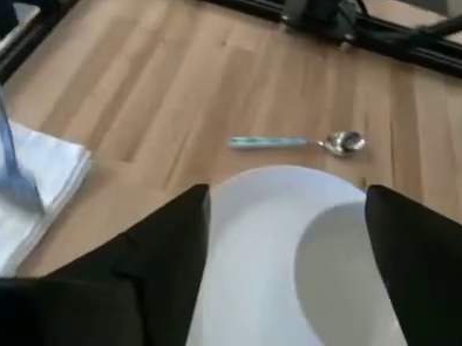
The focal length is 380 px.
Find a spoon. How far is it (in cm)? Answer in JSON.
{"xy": [344, 142], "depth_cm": 50.3}
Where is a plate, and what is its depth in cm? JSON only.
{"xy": [294, 292], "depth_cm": 29.9}
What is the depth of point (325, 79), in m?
0.594
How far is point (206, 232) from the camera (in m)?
0.102
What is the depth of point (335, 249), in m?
0.402
